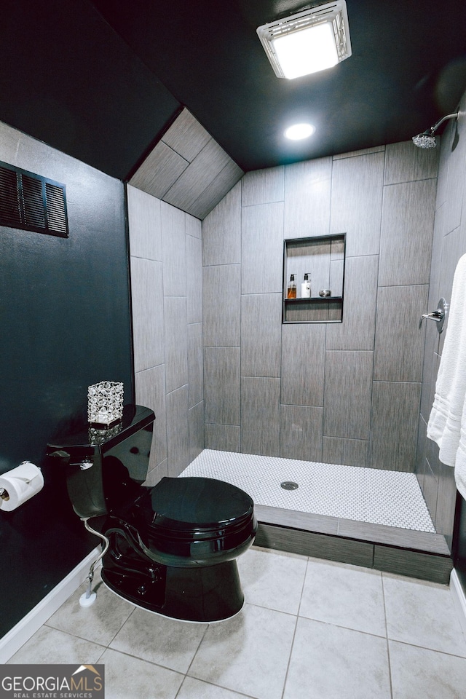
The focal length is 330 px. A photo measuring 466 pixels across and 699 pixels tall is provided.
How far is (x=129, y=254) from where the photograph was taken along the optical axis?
6.31ft

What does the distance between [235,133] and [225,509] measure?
6.94 feet

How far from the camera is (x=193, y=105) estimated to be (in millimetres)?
1754

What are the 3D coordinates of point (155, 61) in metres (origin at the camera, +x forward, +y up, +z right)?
(1.43, 1.25, -0.34)

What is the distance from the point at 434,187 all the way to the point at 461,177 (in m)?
0.58

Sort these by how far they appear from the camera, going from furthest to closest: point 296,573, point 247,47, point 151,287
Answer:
point 151,287 > point 296,573 > point 247,47

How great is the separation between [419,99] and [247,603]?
2683 millimetres

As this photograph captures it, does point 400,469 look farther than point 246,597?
Yes

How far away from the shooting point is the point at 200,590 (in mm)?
1489

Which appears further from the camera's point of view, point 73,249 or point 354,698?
point 73,249

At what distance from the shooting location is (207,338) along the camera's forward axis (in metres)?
2.89

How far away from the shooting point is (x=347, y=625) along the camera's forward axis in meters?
1.44

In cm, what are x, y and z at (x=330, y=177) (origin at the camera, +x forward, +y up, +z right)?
(238, 125, 71)

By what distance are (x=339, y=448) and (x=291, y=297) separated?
1.26m

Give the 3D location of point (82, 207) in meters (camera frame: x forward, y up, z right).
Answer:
(1.59, 0.68, -0.72)

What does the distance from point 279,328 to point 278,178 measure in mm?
1146

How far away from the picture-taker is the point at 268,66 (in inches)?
58.4

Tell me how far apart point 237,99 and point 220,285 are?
132 centimetres

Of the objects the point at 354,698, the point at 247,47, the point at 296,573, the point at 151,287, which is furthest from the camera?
the point at 151,287

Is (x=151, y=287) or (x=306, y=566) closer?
(x=306, y=566)

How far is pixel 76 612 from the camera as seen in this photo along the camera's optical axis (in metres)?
1.51

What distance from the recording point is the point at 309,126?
6.49 ft

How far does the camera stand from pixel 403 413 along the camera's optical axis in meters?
2.41
